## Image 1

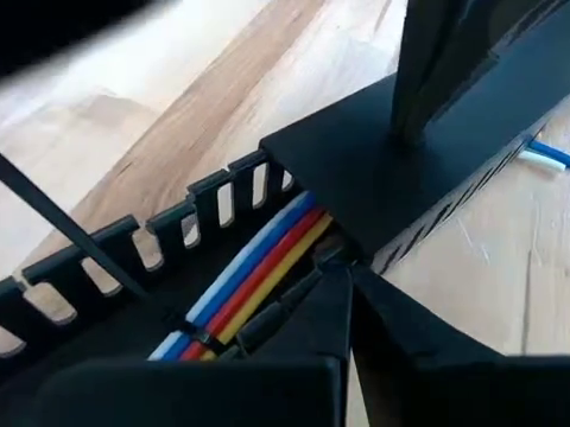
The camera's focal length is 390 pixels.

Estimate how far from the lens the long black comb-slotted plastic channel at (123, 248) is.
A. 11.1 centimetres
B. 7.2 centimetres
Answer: A
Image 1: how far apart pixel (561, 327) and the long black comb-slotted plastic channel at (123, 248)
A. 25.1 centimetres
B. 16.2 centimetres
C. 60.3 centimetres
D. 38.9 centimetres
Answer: B
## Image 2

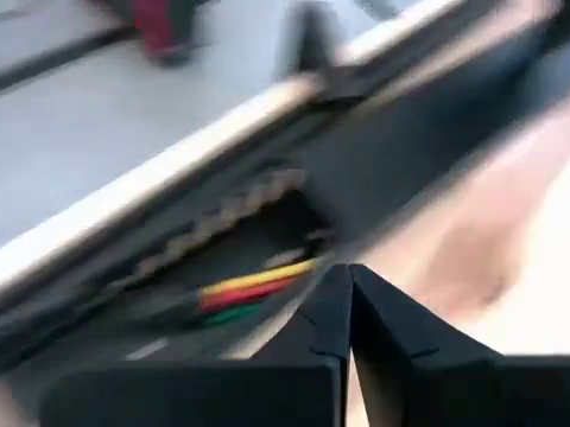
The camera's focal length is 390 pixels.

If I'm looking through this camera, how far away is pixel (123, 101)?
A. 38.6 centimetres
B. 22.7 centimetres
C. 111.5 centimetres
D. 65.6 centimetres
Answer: C
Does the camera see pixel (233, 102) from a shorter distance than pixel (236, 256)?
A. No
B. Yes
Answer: A
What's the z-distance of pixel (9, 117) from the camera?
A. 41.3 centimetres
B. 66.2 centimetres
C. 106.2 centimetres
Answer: C
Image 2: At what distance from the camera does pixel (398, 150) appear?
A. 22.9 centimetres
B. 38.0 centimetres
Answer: A
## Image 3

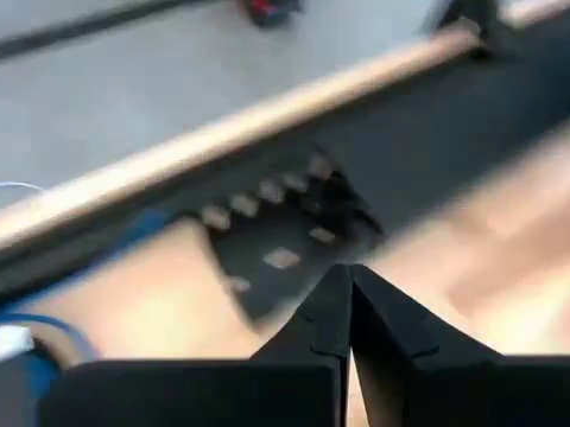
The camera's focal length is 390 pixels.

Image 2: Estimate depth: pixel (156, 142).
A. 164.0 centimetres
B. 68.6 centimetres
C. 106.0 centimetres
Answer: C
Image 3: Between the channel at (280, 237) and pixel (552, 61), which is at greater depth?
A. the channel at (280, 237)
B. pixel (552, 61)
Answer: B
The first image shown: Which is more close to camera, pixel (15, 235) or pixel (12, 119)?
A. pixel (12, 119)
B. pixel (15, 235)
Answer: B
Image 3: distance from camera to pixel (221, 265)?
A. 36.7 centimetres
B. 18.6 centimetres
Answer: B
